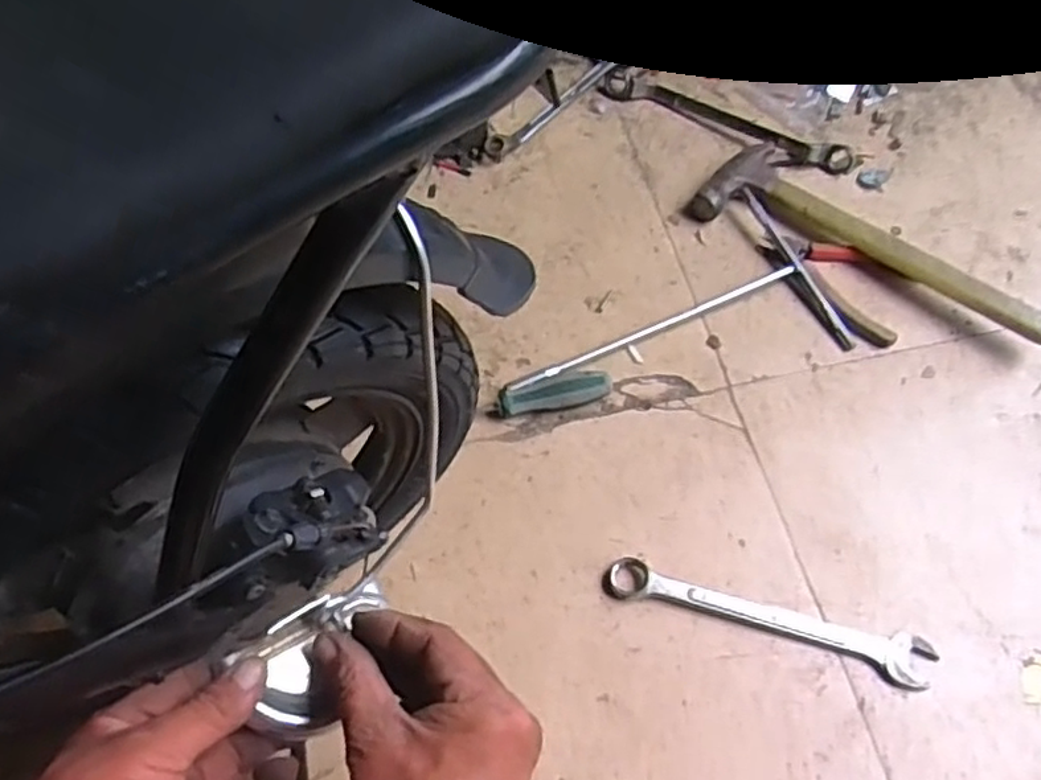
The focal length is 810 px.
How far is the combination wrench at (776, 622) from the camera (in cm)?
60.7
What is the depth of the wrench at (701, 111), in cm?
82.5
